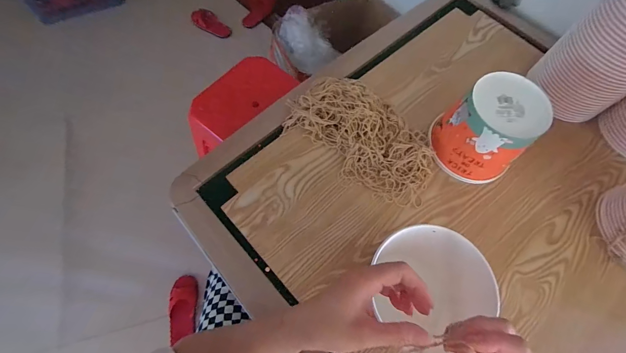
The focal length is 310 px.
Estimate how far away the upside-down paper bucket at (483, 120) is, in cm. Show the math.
Endpoints: (444, 170), (534, 82)
Real span: about 22.3 cm
Span in the image = sqrt((534 - 444)^2 + (170 - 82)^2) = 126 px
Depth = focal length * real span / span in the image = 310 * 22.3 / 126 = 54.9 cm
